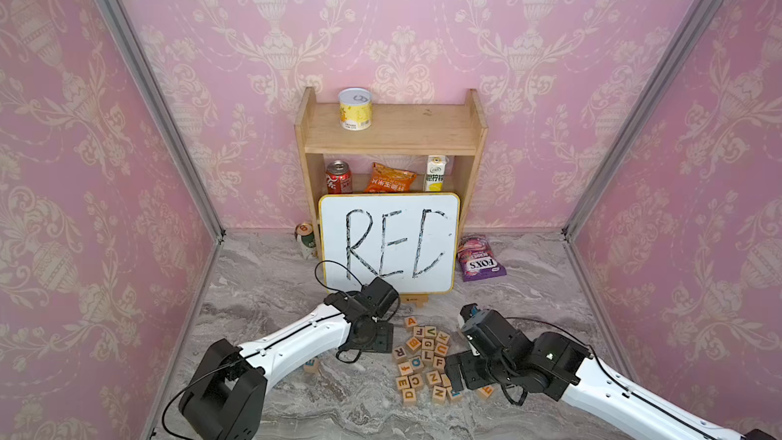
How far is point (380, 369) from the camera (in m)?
0.929
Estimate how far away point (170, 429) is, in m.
0.843
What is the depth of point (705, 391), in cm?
76.8
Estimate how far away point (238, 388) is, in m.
0.445
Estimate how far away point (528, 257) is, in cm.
116.5
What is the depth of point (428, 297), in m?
1.027
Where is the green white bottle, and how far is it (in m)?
(305, 234), 1.074 m
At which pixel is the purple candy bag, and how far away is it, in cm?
(478, 260), 110.8 cm
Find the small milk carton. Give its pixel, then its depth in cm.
(436, 166), 89.6 cm
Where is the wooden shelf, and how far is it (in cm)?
(459, 131), 84.2 cm
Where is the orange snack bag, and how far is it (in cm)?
(382, 179), 99.5 cm
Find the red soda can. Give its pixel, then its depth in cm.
(338, 173), 91.2 cm
